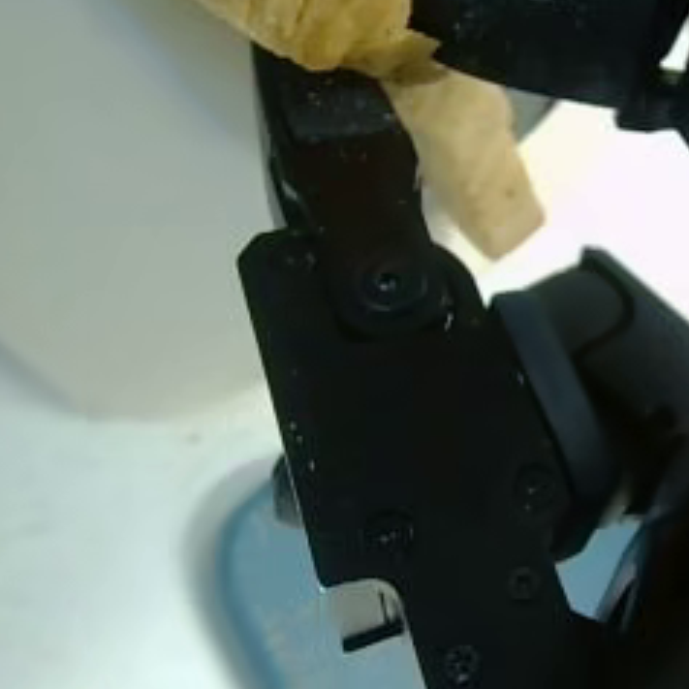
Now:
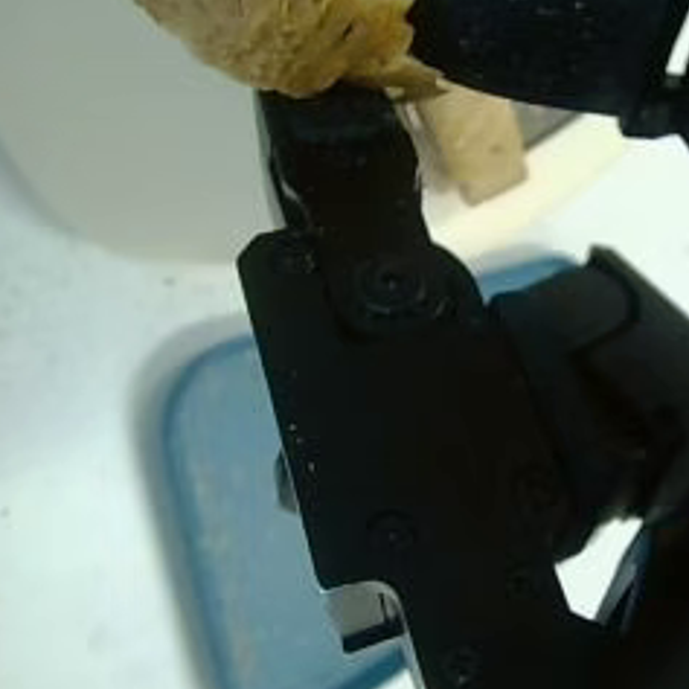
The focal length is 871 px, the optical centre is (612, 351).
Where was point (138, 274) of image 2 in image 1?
[161, 439]
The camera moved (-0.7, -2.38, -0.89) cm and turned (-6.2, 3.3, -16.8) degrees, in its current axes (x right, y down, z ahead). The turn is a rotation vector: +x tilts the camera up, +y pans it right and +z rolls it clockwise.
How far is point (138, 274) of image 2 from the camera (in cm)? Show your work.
Match in image 1: (161, 439)
Lens distortion: small
Corrected for the turn = (161, 439) rotated by (6.2, -3.3, 16.8) degrees = (102, 201)
Parallax in y = 201 - 274 = -73 px
Pixels from centre = 201 - 351 = -150 px
Depth = (focal length × move down - pixels from centre × move ahead) / parallax = (871 × (-2.38) - (-150) × (-0.89)) / (-73) = (-2072.98 - 133.5) / (-73) = -2206.48 / (-73) = 30.2 cm
